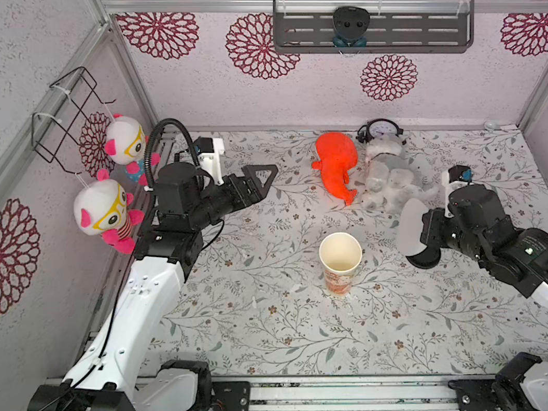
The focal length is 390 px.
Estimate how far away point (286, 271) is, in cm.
93.6
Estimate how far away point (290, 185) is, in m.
1.103
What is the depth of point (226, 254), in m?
0.961
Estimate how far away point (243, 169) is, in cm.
67.7
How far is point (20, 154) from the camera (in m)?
0.675
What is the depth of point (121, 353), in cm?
43.4
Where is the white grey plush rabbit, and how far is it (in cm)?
(391, 184), 96.9 cm
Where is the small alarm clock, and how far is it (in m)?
(375, 127), 1.216 m
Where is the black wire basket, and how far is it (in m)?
(58, 129), 0.769 m
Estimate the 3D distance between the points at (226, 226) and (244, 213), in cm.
5.8
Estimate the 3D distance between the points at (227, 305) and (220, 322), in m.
0.040
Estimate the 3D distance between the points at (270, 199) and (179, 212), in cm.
49.0
